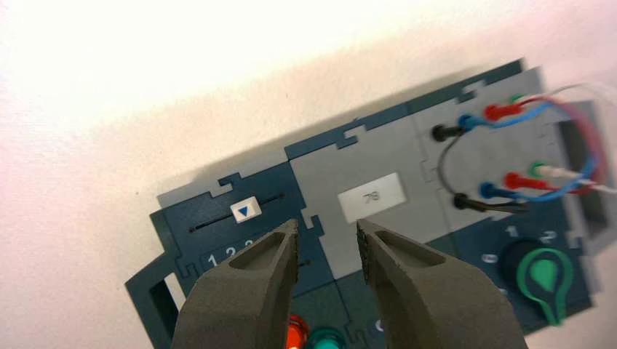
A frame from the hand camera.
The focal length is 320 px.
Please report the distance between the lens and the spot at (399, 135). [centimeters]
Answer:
approx. 23.7 cm
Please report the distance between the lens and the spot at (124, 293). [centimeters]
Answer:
approx. 31.6 cm
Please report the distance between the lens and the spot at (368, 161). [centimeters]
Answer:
approx. 23.6 cm
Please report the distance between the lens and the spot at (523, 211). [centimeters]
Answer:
approx. 24.0 cm
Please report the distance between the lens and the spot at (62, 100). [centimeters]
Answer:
approx. 29.7 cm
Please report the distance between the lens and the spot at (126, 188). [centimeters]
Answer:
approx. 30.9 cm
